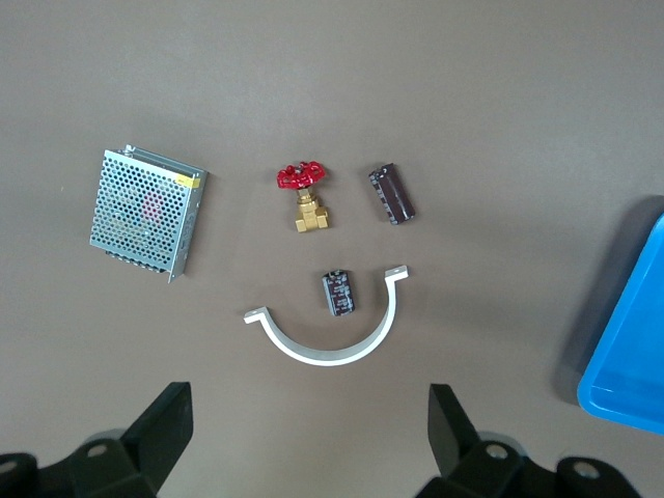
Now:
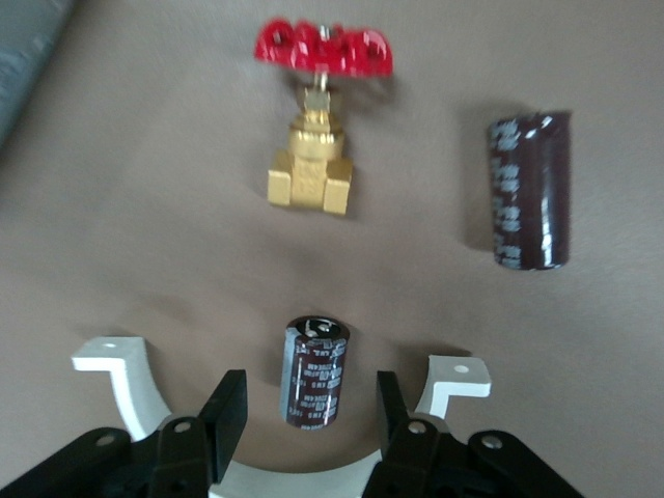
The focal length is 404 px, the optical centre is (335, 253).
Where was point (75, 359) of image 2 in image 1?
[244, 319]
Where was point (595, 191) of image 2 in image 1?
[421, 183]
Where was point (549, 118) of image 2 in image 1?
[385, 168]
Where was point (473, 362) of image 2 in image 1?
[401, 267]
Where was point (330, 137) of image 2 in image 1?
[312, 202]
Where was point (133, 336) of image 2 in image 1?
[261, 307]
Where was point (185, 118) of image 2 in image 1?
[256, 211]
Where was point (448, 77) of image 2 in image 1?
[348, 162]
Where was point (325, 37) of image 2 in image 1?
[298, 172]
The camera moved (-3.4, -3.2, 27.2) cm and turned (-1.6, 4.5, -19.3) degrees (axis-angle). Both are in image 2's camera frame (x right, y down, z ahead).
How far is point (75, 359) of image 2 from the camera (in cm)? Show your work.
Match in image 1: (244, 319)
Lens distortion: small
Without the rotation = (244, 319) rotated by (1.6, -4.5, 19.3) degrees = (196, 269)
Parallax in x = 196 - 75 = 121 px
Pixels from centre = 196 - 335 = -139 px
Depth = (focal length · move right - pixels from centre · move ahead) / parallax = (404 · (-3.4) - (-139) · 27.2) / 121 = (-1373.6 - (-3780.8)) / 121 = 2407.2 / 121 = 19.9 cm
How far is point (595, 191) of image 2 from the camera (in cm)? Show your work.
Match in image 1: (421, 183)
Lens distortion: small
Without the rotation = (421, 183) rotated by (1.6, -4.5, 19.3) degrees = (409, 200)
Parallax in x = 409 - 595 = -186 px
Pixels from centre = 409 - 335 = 74 px
Depth = (focal length · move right - pixels from centre · move ahead) / parallax = (404 · (-3.4) - 74 · 27.2) / (-186) = (-1373.6 - 2012.8) / (-186) = -3386.4 / (-186) = 18.2 cm
